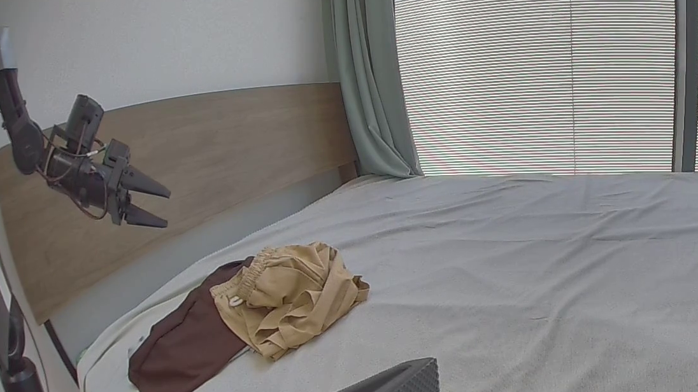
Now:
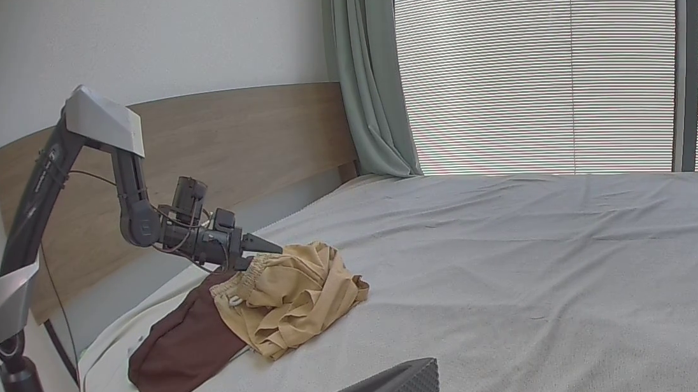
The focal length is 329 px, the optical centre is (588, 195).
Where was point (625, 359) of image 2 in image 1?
[625, 360]
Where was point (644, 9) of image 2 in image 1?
[644, 9]
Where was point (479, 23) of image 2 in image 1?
[479, 24]
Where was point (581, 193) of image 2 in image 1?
[581, 193]
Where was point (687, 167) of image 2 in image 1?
[687, 167]
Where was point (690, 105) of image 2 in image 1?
[690, 106]
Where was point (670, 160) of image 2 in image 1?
[670, 160]
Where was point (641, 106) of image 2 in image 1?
[641, 106]
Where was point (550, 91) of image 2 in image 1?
[550, 91]
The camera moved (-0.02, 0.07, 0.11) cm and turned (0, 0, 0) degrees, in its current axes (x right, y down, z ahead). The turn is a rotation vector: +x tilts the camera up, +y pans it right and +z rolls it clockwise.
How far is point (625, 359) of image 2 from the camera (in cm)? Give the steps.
Match in image 1: (625, 360)
Lens distortion: too large to triangulate
Estimated depth ≈ 43.4 cm
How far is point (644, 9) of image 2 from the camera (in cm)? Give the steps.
Match in image 1: (644, 9)
Lens distortion: too large to triangulate
Estimated depth ≈ 140.8 cm
